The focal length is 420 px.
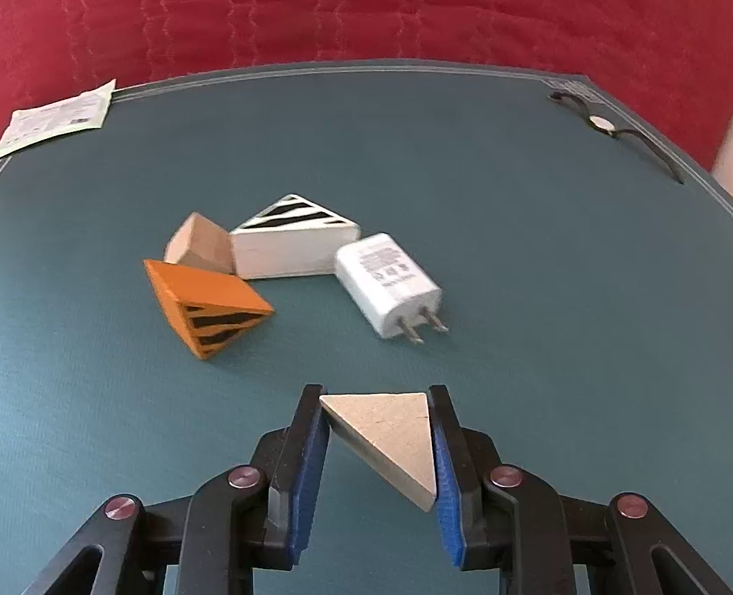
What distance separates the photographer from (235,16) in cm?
38.0

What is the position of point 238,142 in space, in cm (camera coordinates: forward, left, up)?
(29.8, 9.9, 11.8)

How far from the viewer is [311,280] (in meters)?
0.21

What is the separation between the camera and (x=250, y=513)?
0.08 metres

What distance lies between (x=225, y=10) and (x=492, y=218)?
377 mm

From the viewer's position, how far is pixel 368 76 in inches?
15.82

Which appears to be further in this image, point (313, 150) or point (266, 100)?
point (266, 100)

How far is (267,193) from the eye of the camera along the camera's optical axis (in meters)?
0.25

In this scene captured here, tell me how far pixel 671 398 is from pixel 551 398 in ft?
0.23

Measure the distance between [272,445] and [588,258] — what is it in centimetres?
21.7

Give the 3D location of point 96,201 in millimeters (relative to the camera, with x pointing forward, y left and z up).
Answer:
(244, 188, 65)

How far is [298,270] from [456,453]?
0.14 meters

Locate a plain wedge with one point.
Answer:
[388,440]

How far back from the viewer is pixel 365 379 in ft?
0.57

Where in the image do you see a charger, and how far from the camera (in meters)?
(391, 282), 0.180 meters

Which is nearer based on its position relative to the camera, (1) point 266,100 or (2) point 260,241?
(2) point 260,241

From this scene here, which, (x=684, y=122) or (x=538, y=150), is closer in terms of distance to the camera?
(x=538, y=150)

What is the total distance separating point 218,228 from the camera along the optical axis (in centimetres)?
21.6

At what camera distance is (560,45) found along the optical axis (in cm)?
47.2

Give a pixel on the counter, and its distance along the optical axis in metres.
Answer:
[35,422], 0.141 metres
